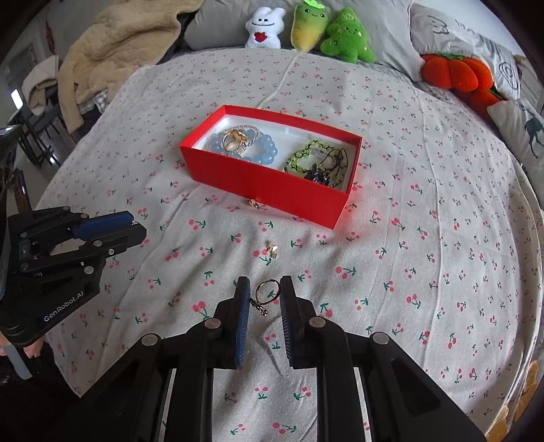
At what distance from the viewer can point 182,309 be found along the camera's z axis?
16.8 centimetres

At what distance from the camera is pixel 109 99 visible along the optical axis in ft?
1.69

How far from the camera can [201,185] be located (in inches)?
9.62

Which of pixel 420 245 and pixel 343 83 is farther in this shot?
pixel 343 83

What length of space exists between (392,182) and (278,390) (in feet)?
0.87

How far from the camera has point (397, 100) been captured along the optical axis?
11.91 inches

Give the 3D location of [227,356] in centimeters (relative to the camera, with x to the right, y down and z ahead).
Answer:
(-1.4, 4.7, 6.6)

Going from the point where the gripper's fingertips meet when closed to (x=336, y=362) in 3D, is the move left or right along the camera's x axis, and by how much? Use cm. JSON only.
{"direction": "right", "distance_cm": 2.2}

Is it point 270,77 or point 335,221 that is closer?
point 335,221

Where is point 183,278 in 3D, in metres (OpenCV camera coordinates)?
(-0.079, 0.047, 0.185)

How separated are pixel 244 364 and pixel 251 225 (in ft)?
0.43

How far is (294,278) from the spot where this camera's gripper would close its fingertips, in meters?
0.06

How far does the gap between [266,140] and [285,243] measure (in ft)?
0.38

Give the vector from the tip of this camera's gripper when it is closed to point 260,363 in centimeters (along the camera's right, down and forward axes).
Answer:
(-0.6, 6.8, 0.9)

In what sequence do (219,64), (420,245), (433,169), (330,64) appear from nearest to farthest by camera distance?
(420,245)
(433,169)
(330,64)
(219,64)

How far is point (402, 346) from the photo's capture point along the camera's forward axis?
138 millimetres

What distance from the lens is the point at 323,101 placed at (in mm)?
318

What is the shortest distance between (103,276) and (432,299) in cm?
35.4

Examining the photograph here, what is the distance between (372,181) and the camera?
235 millimetres

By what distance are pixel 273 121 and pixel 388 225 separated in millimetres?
181

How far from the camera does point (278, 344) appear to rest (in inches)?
5.86

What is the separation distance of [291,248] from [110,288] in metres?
0.20

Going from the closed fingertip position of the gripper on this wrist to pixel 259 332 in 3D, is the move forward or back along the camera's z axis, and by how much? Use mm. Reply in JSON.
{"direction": "forward", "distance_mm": 27}

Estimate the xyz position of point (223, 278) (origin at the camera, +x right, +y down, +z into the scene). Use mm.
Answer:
(-39, 46, 186)

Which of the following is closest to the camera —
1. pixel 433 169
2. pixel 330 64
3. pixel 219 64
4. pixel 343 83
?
pixel 433 169

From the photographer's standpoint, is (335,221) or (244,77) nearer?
(335,221)

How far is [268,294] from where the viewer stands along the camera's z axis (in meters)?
0.18
